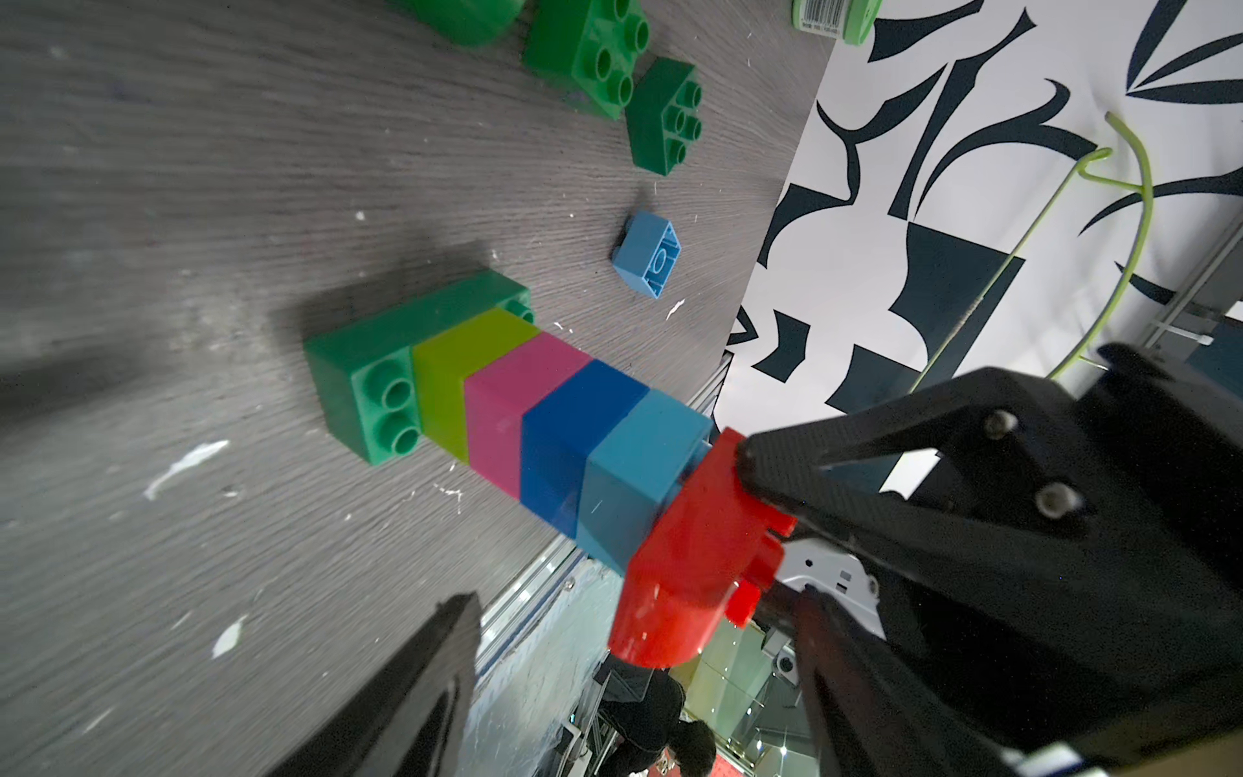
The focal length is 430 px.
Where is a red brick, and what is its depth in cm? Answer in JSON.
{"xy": [693, 559], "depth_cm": 8.7}
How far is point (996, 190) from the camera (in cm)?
52.5
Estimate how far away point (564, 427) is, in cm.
10.3
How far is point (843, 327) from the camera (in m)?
0.643
